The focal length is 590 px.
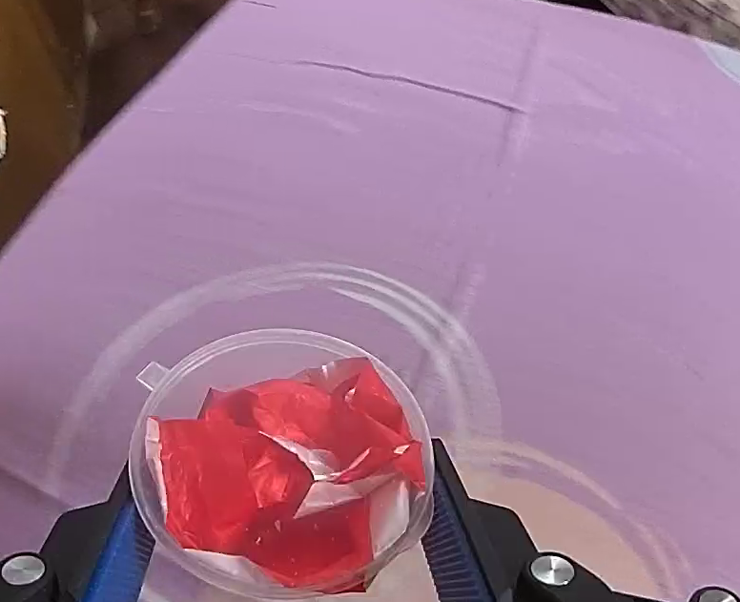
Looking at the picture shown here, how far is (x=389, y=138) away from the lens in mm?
273

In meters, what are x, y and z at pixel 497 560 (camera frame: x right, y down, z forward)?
(0.020, 0.038, 0.080)

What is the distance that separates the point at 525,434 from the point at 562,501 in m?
0.03

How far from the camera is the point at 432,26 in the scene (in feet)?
1.09

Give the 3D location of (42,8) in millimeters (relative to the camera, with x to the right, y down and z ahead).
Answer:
(-658, -619, 968)

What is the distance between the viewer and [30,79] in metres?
0.86

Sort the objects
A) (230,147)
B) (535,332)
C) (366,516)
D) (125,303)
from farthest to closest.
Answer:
(230,147), (125,303), (535,332), (366,516)

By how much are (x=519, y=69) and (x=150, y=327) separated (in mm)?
234

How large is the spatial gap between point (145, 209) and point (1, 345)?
9.4 centimetres

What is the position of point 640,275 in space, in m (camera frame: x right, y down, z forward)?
(0.108, -0.010, 0.217)

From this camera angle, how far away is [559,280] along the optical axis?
0.717ft

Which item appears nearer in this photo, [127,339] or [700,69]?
[127,339]

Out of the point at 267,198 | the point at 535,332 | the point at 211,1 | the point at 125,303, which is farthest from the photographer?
the point at 211,1

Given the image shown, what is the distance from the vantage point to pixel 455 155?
0.860 feet

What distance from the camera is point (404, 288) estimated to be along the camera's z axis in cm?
22.2

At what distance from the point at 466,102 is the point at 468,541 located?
245 millimetres

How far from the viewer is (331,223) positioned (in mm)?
244

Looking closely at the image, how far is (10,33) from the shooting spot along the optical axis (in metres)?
0.78

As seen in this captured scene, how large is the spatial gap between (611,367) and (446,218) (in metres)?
0.09

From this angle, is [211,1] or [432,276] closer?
[432,276]

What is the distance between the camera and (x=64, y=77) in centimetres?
106.1

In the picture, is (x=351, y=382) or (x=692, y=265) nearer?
(x=351, y=382)

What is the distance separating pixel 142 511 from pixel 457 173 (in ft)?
0.66
